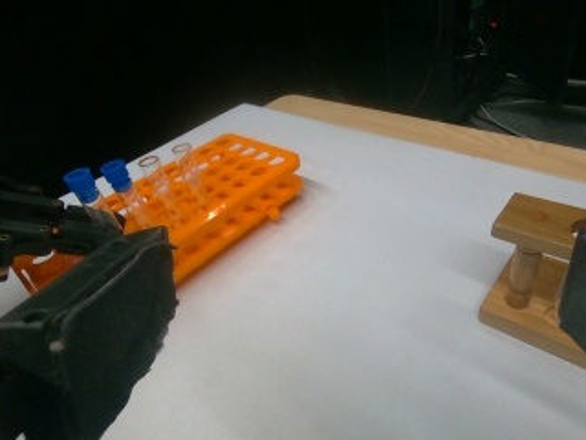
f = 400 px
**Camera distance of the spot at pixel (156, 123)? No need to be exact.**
1.19 m

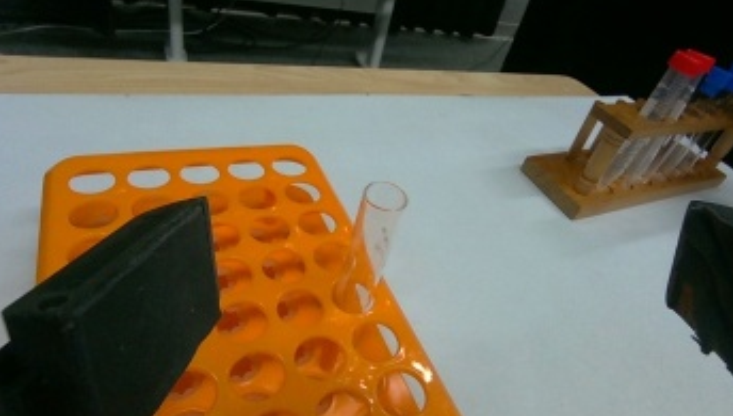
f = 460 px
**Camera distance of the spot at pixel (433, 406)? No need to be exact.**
0.16 m

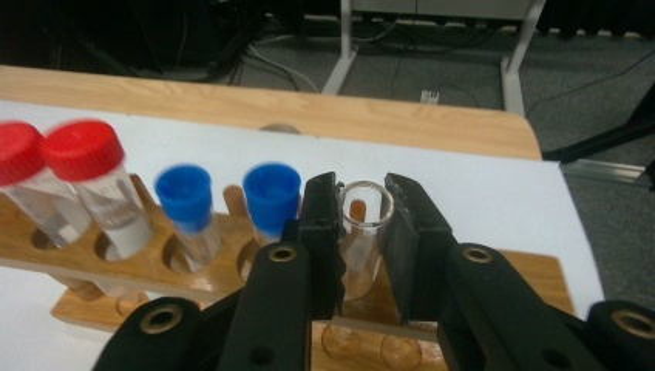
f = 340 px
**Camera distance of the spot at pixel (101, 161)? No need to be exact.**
0.10 m

